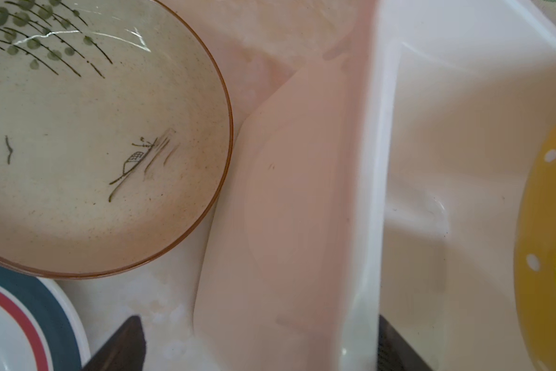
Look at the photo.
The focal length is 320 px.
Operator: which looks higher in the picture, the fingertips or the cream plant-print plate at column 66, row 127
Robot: the cream plant-print plate at column 66, row 127
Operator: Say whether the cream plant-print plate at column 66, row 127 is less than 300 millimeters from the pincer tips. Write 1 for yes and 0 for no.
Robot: 1
